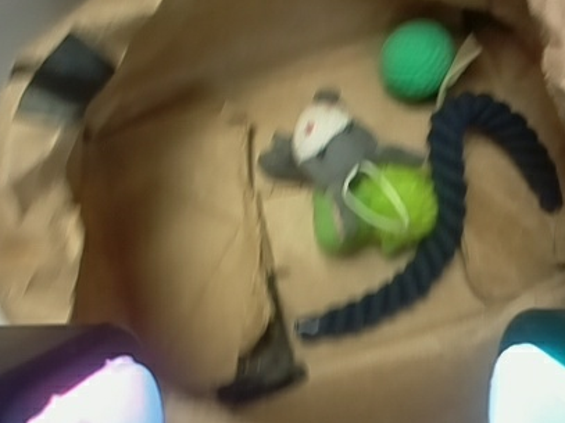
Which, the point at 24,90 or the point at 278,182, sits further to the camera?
the point at 278,182

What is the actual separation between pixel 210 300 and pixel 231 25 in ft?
0.498

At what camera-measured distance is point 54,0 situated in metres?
0.232

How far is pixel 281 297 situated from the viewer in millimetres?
250

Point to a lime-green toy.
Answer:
[383, 205]

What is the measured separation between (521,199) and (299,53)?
0.153 m

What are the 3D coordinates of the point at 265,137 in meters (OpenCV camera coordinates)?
(-0.010, -0.042, 0.264)

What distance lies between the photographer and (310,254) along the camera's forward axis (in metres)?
0.252

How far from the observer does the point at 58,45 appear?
0.174 m

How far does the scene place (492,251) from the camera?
236mm

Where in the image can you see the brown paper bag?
(207, 7)

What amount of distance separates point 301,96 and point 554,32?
0.464 ft

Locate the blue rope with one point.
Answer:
(450, 217)

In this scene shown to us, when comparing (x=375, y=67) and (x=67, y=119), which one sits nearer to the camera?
(x=67, y=119)

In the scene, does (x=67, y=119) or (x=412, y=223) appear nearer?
(x=67, y=119)

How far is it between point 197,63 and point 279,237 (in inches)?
4.36

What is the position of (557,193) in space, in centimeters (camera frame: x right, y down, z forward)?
(14.8, -0.9, 23.6)

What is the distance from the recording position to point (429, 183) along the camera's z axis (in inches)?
8.76

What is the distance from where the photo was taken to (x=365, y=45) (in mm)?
266

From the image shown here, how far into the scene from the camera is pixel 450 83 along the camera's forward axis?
22.9 centimetres
